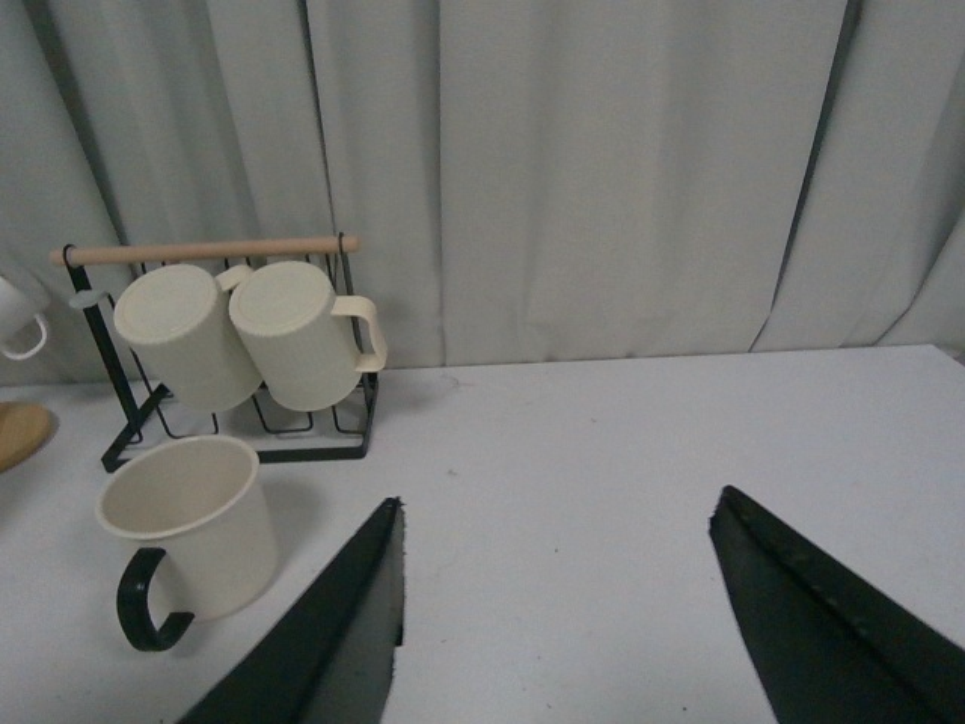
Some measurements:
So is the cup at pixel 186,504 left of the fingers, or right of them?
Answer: left
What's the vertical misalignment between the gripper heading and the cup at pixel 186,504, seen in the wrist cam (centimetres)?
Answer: down 22.2
